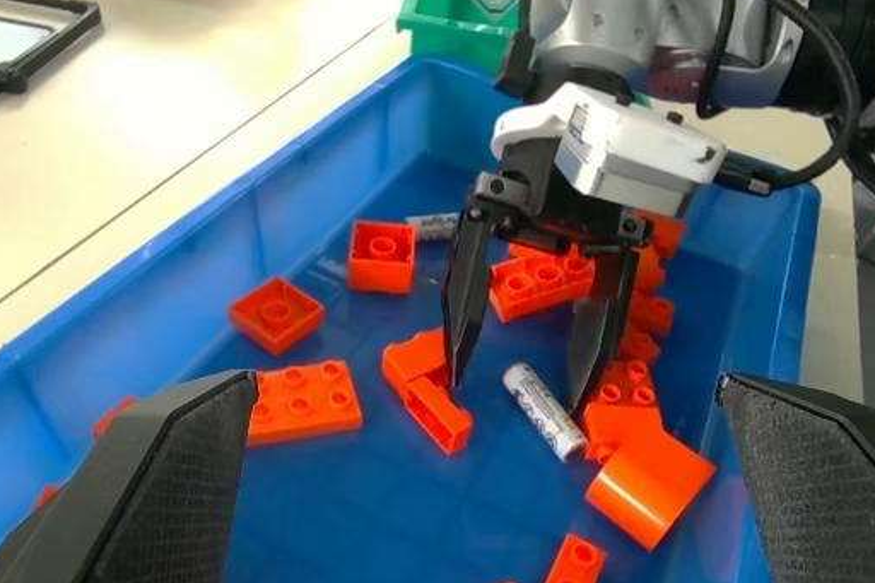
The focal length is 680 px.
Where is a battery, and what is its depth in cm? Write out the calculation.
Location: (523, 383)
Opposite edges: (511, 366), (576, 454)
Span in the image = sqrt((576 - 511)**2 + (454 - 366)**2) = 109 px
True span ~ 4.6 cm
Depth = focal length * true span / span in the image = 680 * 4.6 / 109 = 28.7 cm
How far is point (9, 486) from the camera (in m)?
0.215
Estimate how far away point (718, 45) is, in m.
0.273
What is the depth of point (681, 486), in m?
0.233
